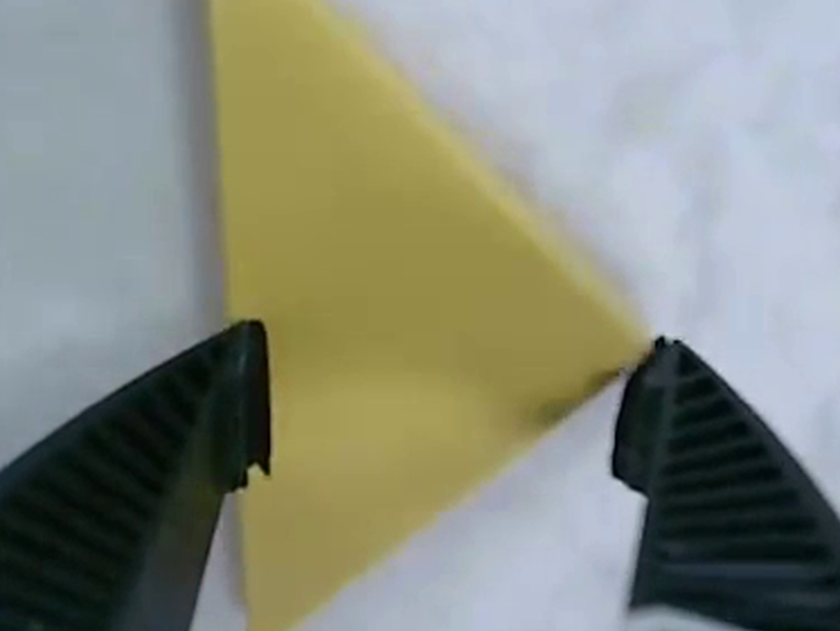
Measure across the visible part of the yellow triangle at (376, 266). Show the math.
Actual size ≈ 4.4 cm
Edge pixels: (226, 277), (577, 253)
Size in pixels = √((577 − 226)² + (277 − 253)²) = 352 px
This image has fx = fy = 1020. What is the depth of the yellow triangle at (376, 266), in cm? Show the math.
Distance from the camera = focal length × actual size / size in pixels = 1020 × 4.4 / 352 = 12.8 cm
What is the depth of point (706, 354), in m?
0.130
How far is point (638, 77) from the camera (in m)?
0.121
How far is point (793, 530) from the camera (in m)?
0.091
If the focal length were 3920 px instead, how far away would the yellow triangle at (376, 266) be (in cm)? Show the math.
Distance from the camera = focal length × actual size / size in pixels = 3920 × 4.4 / 352 = 49.0 cm
